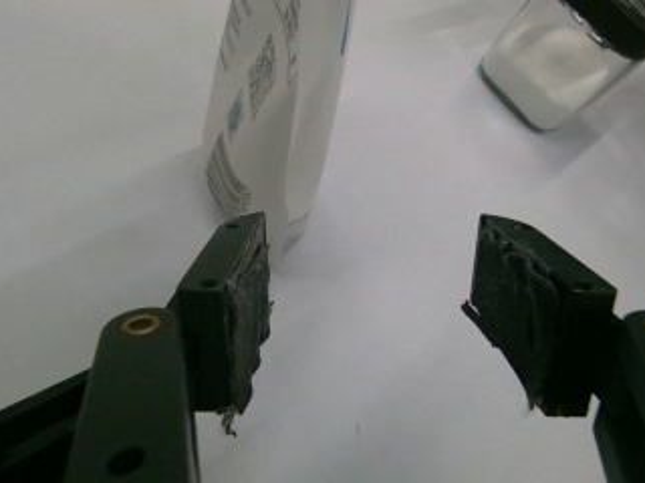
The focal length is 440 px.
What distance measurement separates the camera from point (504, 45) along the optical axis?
0.281 m

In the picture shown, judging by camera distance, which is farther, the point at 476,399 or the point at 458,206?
the point at 458,206

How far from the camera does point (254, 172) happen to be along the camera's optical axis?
0.131 meters

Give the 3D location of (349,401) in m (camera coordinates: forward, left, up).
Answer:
(0.161, -0.010, -0.059)

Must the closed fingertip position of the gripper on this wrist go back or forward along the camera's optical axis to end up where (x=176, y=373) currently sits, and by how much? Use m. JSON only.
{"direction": "back", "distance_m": 0.051}

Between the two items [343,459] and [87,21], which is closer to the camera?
[343,459]

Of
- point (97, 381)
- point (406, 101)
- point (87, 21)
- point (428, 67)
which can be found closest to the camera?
point (97, 381)

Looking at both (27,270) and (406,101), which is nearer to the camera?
(27,270)

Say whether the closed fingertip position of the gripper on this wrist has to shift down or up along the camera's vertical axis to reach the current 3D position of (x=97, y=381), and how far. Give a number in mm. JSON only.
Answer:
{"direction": "down", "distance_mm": 17}

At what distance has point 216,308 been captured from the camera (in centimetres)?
7.3

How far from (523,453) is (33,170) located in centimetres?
21.9

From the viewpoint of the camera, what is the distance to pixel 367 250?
19.6 centimetres

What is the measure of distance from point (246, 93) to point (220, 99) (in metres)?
0.026

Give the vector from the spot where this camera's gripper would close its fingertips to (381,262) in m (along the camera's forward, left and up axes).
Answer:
(0.084, -0.015, -0.007)

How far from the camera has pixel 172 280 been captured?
159 mm

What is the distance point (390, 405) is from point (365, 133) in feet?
0.451

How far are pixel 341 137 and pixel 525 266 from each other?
15.5 centimetres

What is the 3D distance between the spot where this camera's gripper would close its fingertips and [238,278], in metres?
0.041

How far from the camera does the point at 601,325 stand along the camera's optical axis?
0.236 ft

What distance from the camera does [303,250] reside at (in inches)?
7.27

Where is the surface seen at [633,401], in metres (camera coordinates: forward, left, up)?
(0.064, -0.046, -0.024)

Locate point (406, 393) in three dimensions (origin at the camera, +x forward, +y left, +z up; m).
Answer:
(0.170, -0.033, -0.059)

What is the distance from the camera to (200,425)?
0.140 m

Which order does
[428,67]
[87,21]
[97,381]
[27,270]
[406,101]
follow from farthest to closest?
[428,67]
[406,101]
[87,21]
[27,270]
[97,381]

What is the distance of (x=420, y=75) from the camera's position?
277mm

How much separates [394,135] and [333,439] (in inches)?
6.25

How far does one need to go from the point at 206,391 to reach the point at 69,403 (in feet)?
0.068
